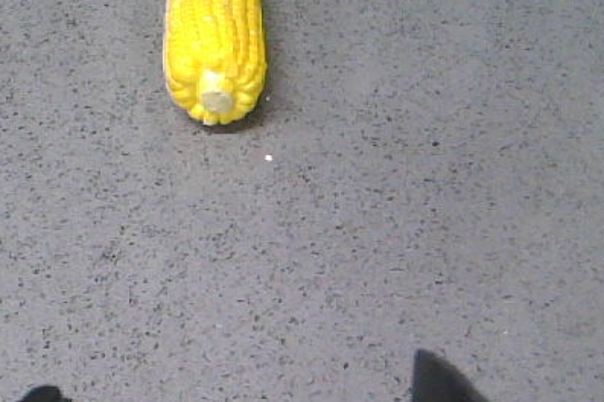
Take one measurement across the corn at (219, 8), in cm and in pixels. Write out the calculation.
Physical size ≈ 4.7 cm
Edges: (166, 8), (260, 8)
Size in the image = 260 - 166 = 94 px
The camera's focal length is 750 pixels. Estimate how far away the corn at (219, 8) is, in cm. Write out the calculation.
Distance from the camera = focal length * physical size / size in the image = 750 * 4.7 / 94 = 37.5 cm
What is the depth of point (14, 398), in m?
0.292
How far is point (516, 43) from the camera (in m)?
0.414
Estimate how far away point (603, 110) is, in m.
0.383
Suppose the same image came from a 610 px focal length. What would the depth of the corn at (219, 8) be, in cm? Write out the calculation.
Distance from the camera = focal length * physical size / size in the image = 610 * 4.7 / 94 = 30.5 cm
